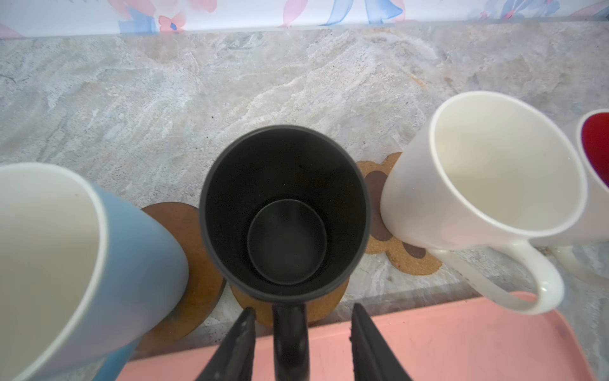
So how far away from us is the brown round coaster near (329, 303) in this picture? Give it in centimetres. A rough figure will do. Write numbers in words.
Seventeen centimetres.
How far from the camera would you say the black cup near (284, 211) is? Give it in centimetres. A rough figure will do. Write numbers in words.
Sixteen centimetres.
Which has the larger depth value, the point at (184, 311) or the point at (352, 121)?
The point at (352, 121).
Between the black cup near (284, 211) and the pale blue cup near (66, 264), how far is it? Give it in centimetres. A rough figure will do. Write numbers in words.
Fourteen centimetres.
in the picture how much farther away the point at (204, 292) is than the pale blue cup near (66, 264)
Give it in centimetres. A rough figure will do. Write numbers in words.
Four centimetres.
From this vantage point, how far off is the point at (366, 231)? Give it in centimetres. A rough figure will do. Write numbers in words.
Ten centimetres.
So which is further, the point at (232, 172) or the point at (522, 28)?
The point at (522, 28).
Let me check the distance from the brown round coaster near (329, 303) to the point at (232, 172). Give it in centimetres. A rough figure will do. Write numbers in words.
Thirteen centimetres.
